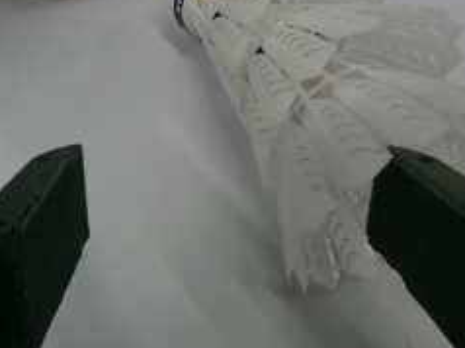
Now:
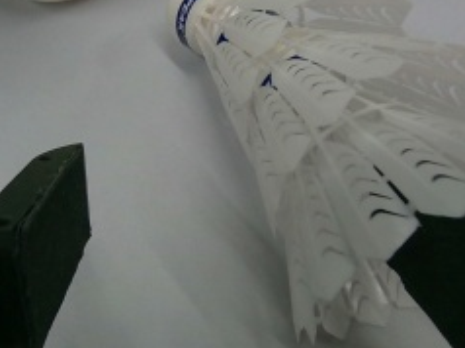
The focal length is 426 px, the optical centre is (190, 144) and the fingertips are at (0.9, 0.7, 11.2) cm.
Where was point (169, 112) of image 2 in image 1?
[167, 92]
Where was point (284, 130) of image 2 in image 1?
[273, 88]
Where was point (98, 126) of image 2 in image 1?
[100, 111]
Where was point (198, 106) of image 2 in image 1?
[195, 85]
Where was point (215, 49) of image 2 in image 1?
[210, 25]
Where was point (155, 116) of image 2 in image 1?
[154, 97]
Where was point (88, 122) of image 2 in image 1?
[90, 107]
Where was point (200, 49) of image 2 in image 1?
[196, 30]
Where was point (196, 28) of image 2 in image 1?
[192, 9]
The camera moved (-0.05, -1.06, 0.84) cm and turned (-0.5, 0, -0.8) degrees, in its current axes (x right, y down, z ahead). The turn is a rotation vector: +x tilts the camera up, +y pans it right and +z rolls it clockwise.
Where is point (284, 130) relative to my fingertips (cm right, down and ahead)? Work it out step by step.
Match in image 1: (273, 88)
Lens distortion: small
With the camera's turn undone = (273, 88) rotated by (0.5, 0, 0.8) degrees = (274, 85)
Disparity in y = 85 - 130 = -45 px
Pixels from centre = 85 - 144 = -59 px
Depth = (focal length · move down - pixels from centre · move ahead) / disparity = (426 · (-1.06) - (-59) · 0.84) / (-45) = (-451.56 - (-49.56)) / (-45) = -402 / (-45) = 8.9 cm
Right of the camera = (x - centre x) · depth / focal length = (284 - 190) · 8.9 / 426 = 2.0 cm
Down from the camera = (y - centre y) · depth / focal length = (130 - 144) · 8.9 / 426 = -0.3 cm
Offset = (right, down, depth) - fingertips = (2.0, -0.3, 8.9) - (0.9, 0.7, 11.2) = (1.1, -1.0, -2.3) cm
Is that point where the fingertips would close? maybe
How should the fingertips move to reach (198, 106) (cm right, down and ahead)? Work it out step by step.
Match in image 1: (195, 85)
Lens distortion: small
With the camera's turn undone = (195, 85) rotated by (0.5, 0, 0.8) degrees = (196, 81)
Disparity in y = 81 - 106 = -25 px
Pixels from centre = 81 - 144 = -63 px
Depth = (focal length · move down - pixels from centre · move ahead) / disparity = (426 · (-1.06) - (-63) · 0.84) / (-25) = (-451.56 - (-52.92)) / (-25) = -398.64 / (-25) = 15.9 cm
Right of the camera = (x - centre x) · depth / focal length = (198 - 190) · 15.9 / 426 = 0.3 cm
Down from the camera = (y - centre y) · depth / focal length = (106 - 144) · 15.9 / 426 = -1.4 cm
Offset = (right, down, depth) - fingertips = (0.3, -1.4, 15.9) - (0.9, 0.7, 11.2) = (-0.6, -2.1, 4.7) cm
Is that point where the fingertips would close? no
